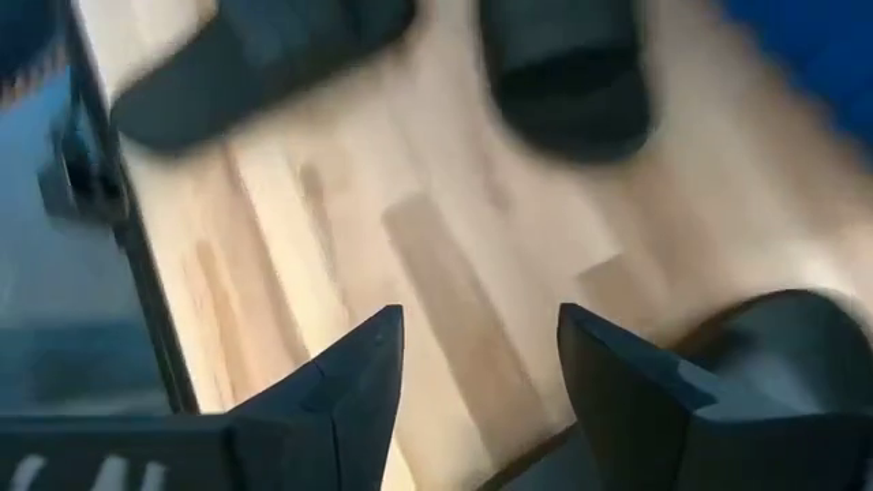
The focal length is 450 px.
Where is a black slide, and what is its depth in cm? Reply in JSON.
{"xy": [559, 42], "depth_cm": 25.9}
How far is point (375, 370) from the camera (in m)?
0.077
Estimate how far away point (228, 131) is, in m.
0.357
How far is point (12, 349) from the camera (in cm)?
36.3
